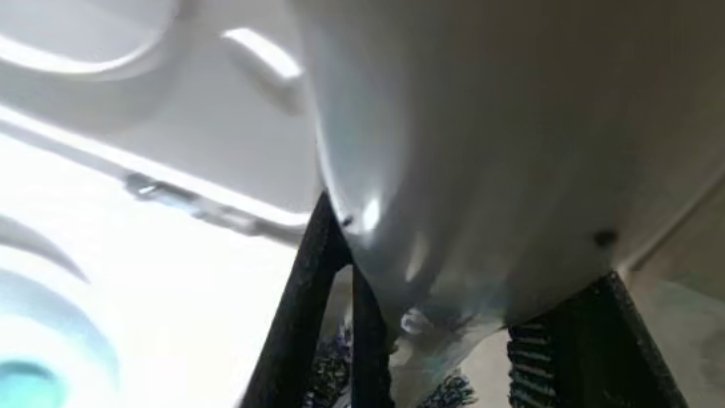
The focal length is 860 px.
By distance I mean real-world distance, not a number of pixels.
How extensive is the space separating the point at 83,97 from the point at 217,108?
9.4cm

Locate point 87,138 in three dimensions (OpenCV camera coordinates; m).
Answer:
(-0.185, -0.044, 0.578)

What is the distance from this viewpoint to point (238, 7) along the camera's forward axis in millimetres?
432

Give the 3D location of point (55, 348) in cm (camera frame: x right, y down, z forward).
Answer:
(-25.7, 12.0, 71.4)

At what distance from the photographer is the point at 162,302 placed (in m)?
0.58

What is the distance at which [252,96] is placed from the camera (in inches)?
19.18

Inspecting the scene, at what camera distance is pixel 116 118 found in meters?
0.55

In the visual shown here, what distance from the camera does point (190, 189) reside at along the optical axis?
0.58m

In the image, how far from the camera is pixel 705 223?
0.93m

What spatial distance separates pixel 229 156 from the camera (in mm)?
540

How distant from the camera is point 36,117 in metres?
0.58

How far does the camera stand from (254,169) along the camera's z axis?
54.2 centimetres

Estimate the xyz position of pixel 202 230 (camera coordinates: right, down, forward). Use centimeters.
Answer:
(-11.3, 1.8, 60.6)
